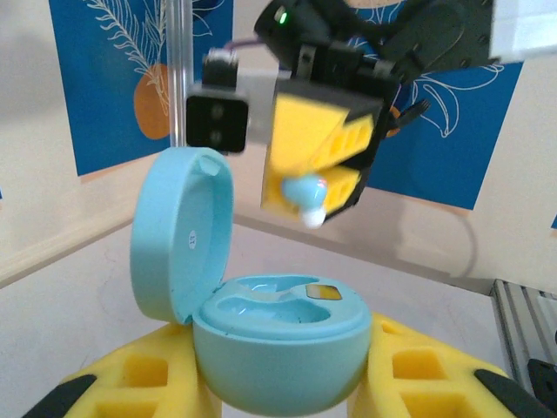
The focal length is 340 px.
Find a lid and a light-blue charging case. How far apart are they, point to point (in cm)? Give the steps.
Lid: pixel (171, 231), depth ≈ 6.2 cm
Light-blue charging case: pixel (281, 341), depth ≈ 6.0 cm
Difference in the image plane ≈ 2.8 cm
Depth difference = 6.2 - 6.0 = 0.2 cm
Total distance = √(difference in the image plane² + depth difference²) = √(2.8² + 0.2²) = 2.8 cm
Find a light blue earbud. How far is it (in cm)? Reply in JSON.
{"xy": [306, 192], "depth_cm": 14.8}
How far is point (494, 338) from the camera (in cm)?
50.4
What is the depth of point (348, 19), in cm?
25.6
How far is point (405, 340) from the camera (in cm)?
7.4
